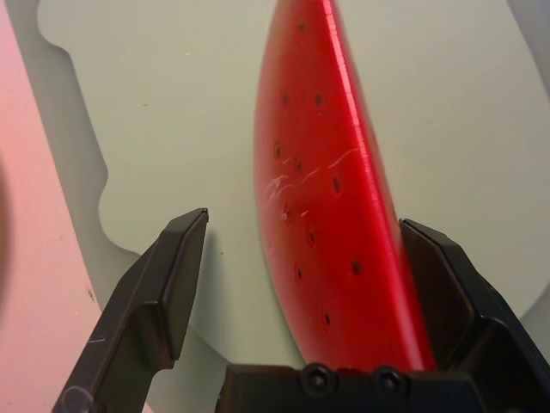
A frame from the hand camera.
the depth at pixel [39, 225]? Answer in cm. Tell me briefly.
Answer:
Along the camera's viewing axis, pixel [39, 225] is 15.0 centimeters out.
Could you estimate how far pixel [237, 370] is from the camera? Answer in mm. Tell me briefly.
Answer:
The distance between the lens and pixel [237, 370] is 60 millimeters.
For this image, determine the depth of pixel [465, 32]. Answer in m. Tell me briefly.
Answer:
Pixel [465, 32] appears at a camera distance of 0.138 meters.
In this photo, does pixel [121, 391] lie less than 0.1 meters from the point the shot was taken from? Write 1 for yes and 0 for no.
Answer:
1
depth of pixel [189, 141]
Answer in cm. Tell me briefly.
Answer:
Pixel [189, 141] is at a depth of 14.7 centimeters.
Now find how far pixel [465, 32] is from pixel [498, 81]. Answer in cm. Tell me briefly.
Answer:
A straight line from pixel [498, 81] to pixel [465, 32] would be 2.5 centimeters long.
